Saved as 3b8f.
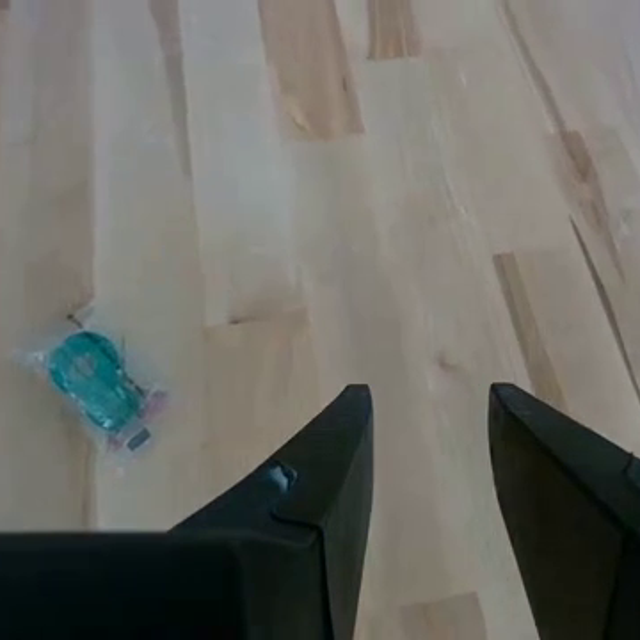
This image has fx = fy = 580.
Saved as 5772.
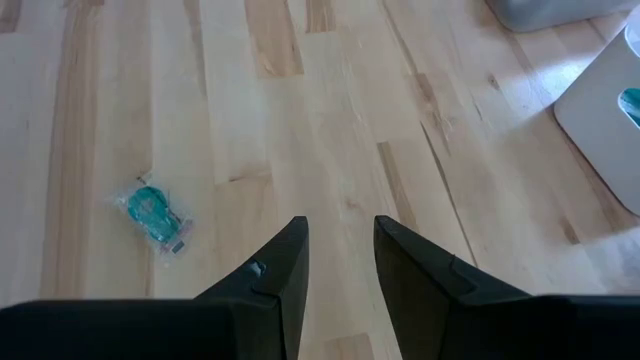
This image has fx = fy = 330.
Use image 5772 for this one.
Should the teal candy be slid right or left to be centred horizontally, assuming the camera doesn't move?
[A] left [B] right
[B] right
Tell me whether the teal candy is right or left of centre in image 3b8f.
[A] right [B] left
[B] left
